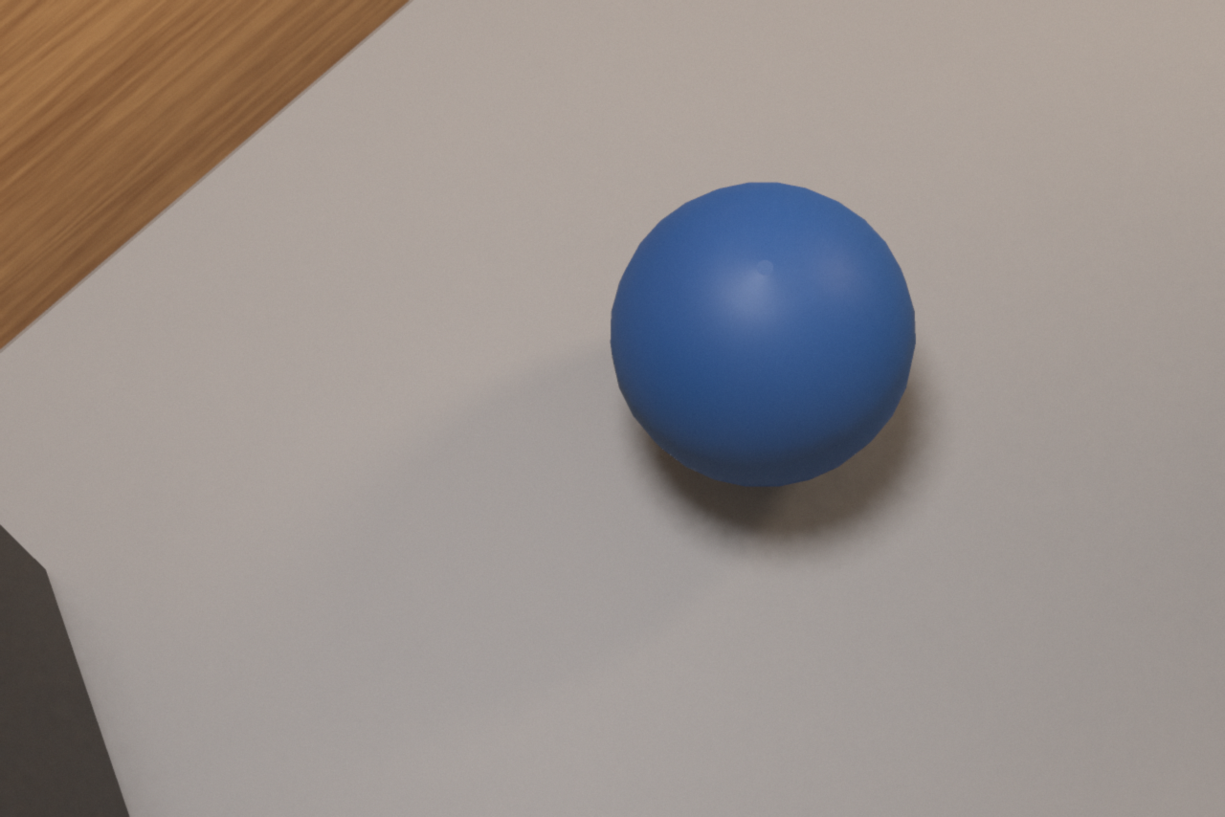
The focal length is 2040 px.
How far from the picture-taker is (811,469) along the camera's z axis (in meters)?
0.434

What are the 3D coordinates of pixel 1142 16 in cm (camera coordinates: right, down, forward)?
(13.3, -9.8, 51.1)

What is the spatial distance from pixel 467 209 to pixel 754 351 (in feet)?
0.374

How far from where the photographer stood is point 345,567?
0.467 meters

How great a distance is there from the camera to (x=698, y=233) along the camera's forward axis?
16.73 inches

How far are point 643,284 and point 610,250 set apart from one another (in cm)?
6.6

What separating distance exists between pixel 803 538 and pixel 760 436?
1.95 inches

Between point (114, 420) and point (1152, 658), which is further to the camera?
point (114, 420)

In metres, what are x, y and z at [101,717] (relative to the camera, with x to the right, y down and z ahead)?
(-0.114, 0.069, 0.456)

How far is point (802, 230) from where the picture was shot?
42.2cm

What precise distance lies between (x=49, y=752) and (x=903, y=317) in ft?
0.638

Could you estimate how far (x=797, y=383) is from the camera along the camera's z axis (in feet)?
1.364

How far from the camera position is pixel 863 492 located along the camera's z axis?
0.467 meters

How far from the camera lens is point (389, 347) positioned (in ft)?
1.598

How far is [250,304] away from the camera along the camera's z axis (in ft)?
1.618

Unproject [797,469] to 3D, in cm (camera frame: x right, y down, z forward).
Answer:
(3.9, 1.3, 43.2)

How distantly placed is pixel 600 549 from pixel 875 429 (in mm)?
72

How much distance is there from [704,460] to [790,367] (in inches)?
1.24

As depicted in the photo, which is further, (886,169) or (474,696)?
(886,169)

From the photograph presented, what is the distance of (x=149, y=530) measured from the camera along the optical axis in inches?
18.61
